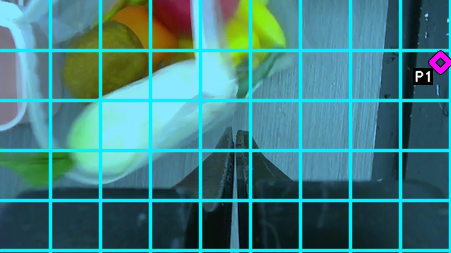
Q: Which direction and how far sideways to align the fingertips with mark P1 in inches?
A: right 9.8
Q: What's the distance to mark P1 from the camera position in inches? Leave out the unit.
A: 15.6
